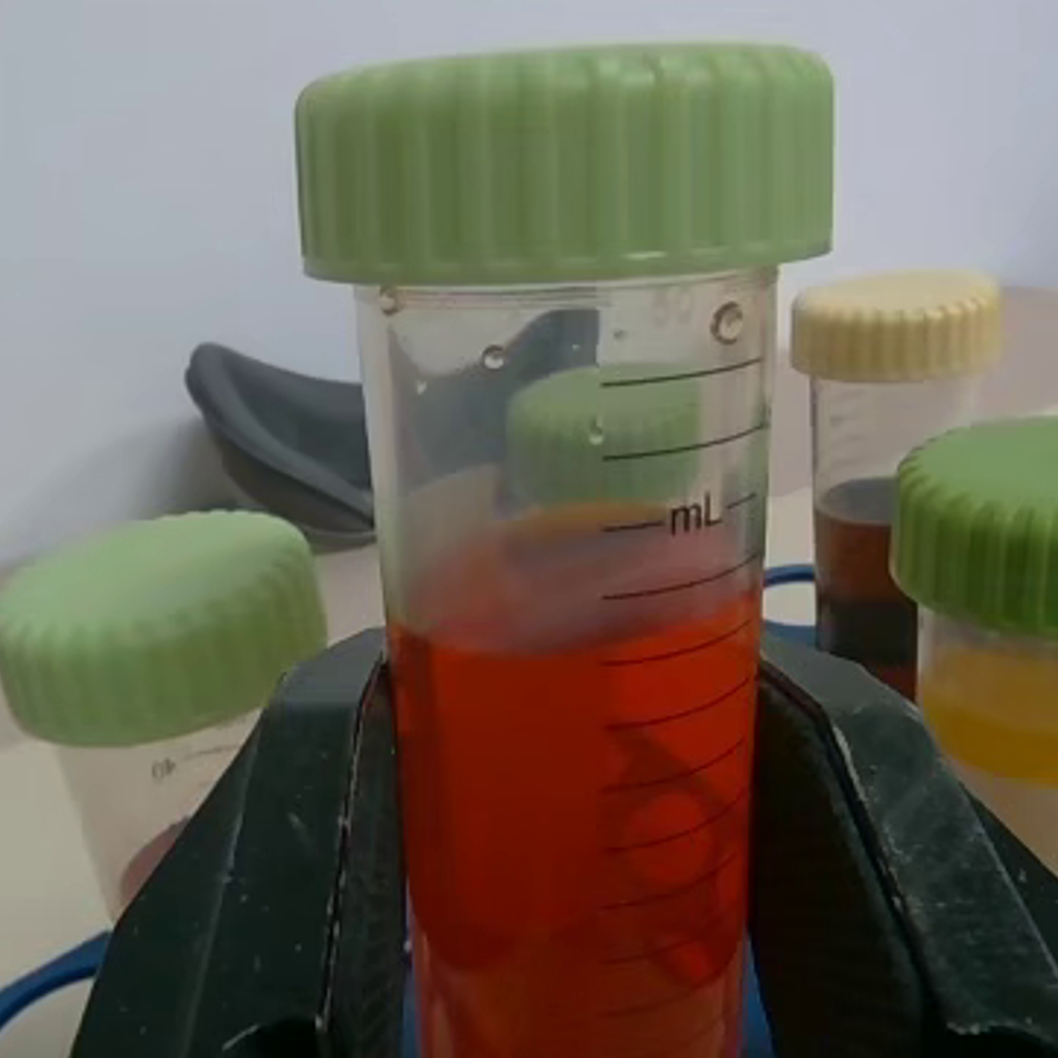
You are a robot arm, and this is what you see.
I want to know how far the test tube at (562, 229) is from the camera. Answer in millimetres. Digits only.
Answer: 66
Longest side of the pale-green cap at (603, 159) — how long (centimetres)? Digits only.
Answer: 3.4
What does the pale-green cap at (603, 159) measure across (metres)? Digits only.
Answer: 0.013
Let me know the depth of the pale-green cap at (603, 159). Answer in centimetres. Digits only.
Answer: 6.5
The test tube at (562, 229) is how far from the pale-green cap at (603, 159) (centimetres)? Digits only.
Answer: 0.4
